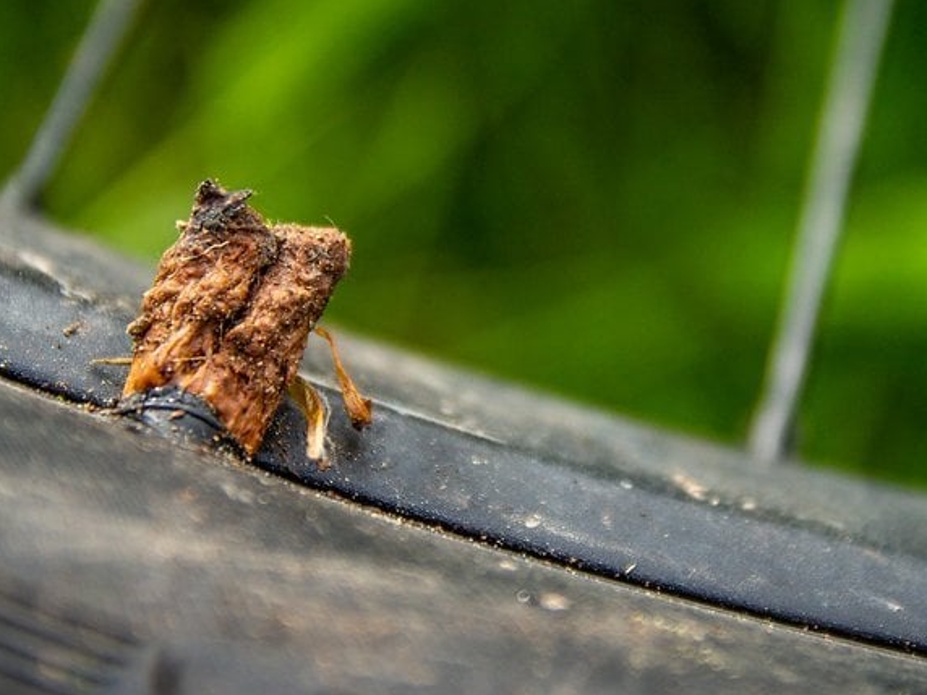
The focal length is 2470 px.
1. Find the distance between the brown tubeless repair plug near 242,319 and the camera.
17.8 cm
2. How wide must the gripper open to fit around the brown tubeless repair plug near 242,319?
1.4 cm
